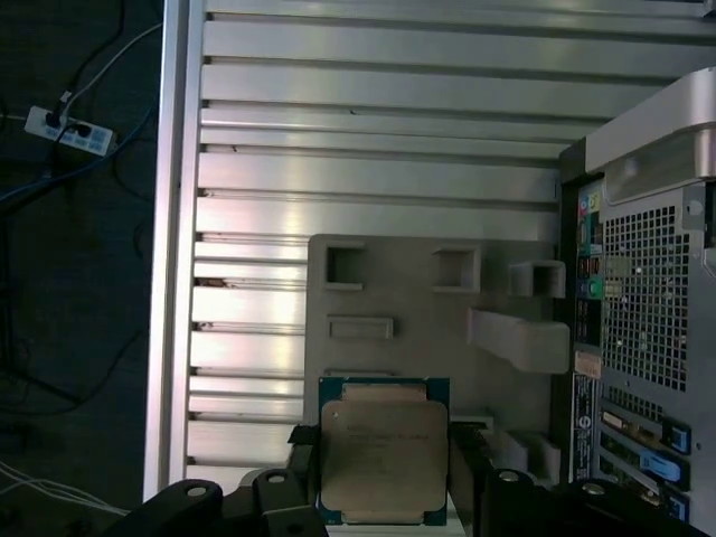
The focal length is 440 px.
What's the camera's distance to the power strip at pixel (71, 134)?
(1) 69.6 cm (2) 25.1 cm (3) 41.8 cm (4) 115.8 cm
(4)
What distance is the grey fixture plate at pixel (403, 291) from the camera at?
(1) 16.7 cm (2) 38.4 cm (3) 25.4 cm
(2)
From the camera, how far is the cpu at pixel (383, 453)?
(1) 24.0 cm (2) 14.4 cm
(2)
